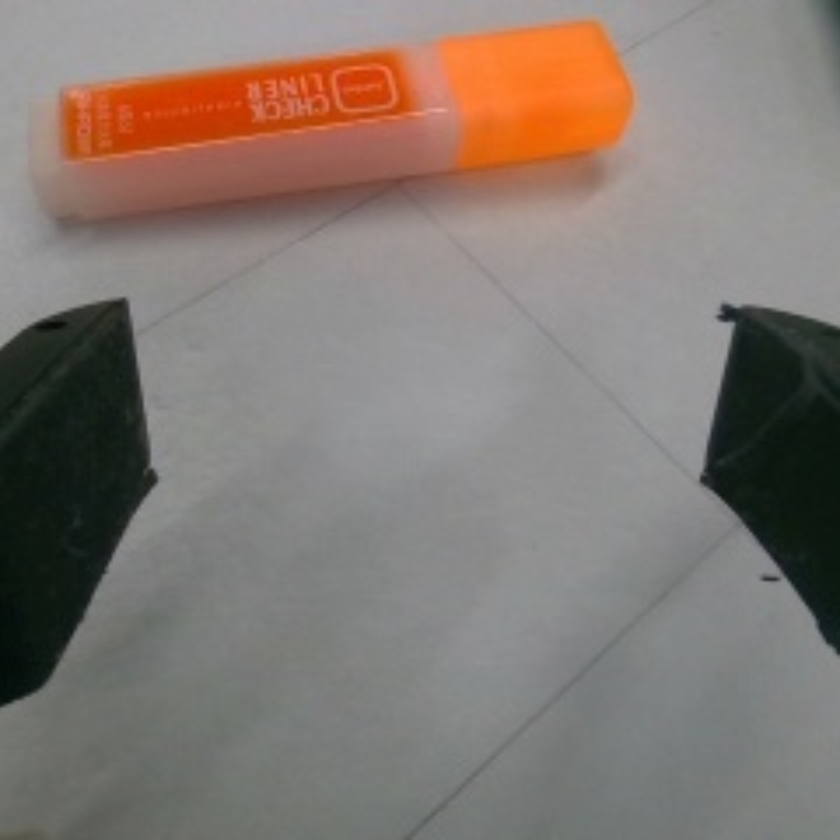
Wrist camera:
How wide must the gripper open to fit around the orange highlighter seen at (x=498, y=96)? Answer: Probably around 24 mm.
